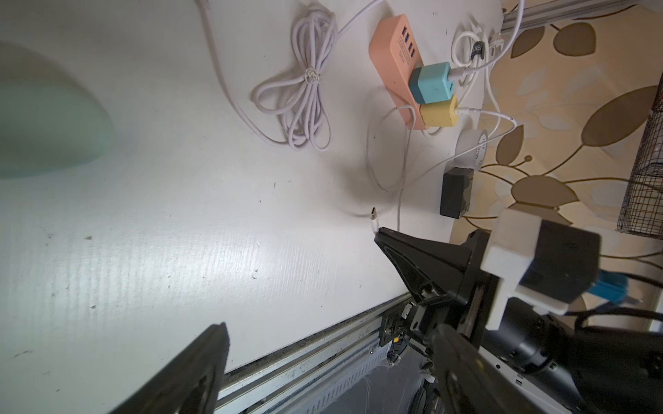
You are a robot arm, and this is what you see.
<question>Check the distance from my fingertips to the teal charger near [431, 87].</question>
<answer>About 0.302 m</answer>
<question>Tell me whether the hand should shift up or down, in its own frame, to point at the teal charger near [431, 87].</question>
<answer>Up</answer>
